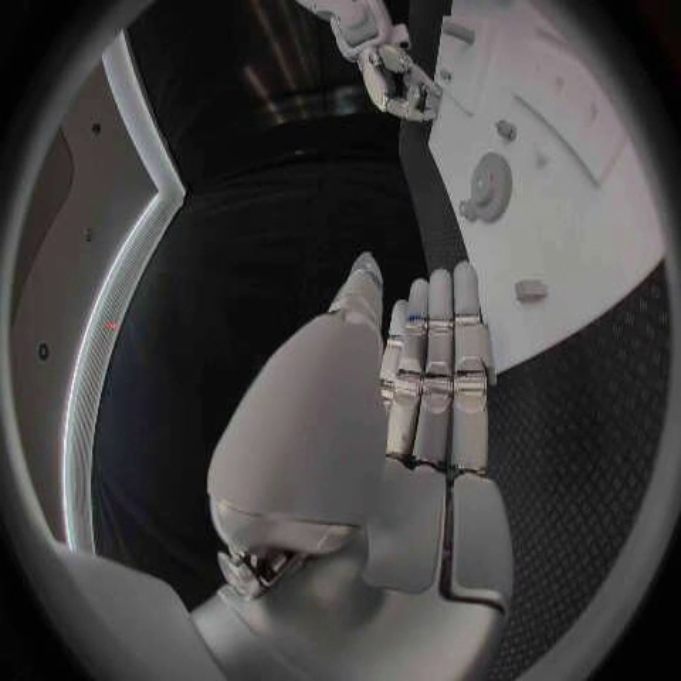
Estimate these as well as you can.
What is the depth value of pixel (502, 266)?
The camera is 155 mm from pixel (502, 266).
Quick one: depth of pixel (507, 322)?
It's roughly 155 mm from the lens.
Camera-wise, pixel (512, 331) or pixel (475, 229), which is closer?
Should be pixel (512, 331).
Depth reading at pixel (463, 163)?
199 mm from the camera.
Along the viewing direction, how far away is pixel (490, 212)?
That's 157 mm.
